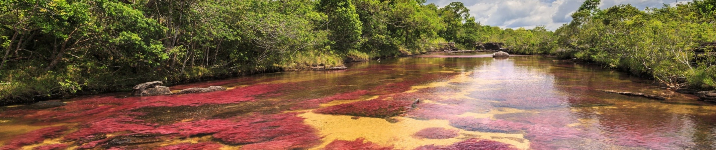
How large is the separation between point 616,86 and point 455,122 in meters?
10.5

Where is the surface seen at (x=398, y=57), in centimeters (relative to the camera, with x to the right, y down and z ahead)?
(525, -227, 4556)

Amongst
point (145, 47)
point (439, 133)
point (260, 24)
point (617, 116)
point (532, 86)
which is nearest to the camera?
point (439, 133)

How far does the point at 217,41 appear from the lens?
18.1 meters

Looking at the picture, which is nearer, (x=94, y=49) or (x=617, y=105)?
(x=617, y=105)

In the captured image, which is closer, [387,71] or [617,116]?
[617,116]

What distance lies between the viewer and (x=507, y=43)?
6638 cm

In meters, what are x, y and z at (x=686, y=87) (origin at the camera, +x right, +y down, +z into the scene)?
(12.18, 0.45, 12.94)

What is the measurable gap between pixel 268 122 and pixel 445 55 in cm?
4406

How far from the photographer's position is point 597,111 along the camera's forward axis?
375 inches

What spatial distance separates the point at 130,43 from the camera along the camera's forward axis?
13062 mm

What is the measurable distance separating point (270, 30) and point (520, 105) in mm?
13101

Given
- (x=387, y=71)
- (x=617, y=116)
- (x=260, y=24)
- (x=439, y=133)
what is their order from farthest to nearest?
(x=387, y=71), (x=260, y=24), (x=617, y=116), (x=439, y=133)

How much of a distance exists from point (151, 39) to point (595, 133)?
47.1 feet

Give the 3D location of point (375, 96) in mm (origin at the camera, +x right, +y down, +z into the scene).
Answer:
(637, 774, 12781)

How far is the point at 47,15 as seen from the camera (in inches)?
388

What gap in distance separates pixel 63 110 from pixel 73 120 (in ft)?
5.79

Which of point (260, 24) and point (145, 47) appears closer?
point (145, 47)

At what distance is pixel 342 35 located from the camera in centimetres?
3341

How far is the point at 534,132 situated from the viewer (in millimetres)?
7477

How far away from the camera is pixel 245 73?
69.3 ft

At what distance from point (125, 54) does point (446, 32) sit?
71.0 metres

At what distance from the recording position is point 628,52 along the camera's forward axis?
64.5ft
